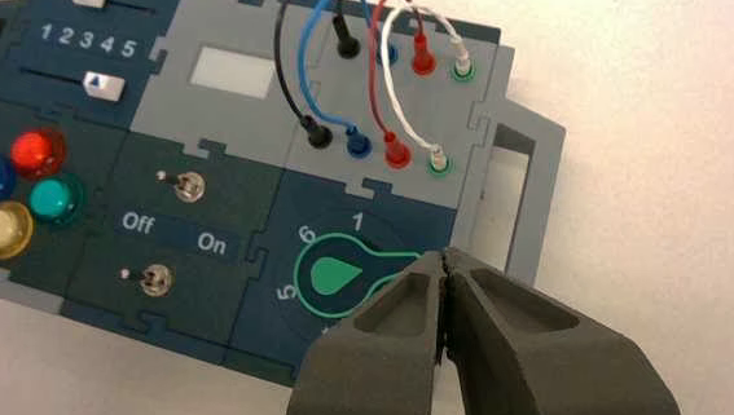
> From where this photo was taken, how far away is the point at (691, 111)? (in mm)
Approx. 361 millimetres.
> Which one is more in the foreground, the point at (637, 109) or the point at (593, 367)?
The point at (593, 367).
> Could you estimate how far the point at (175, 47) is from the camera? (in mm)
Approx. 339 millimetres.
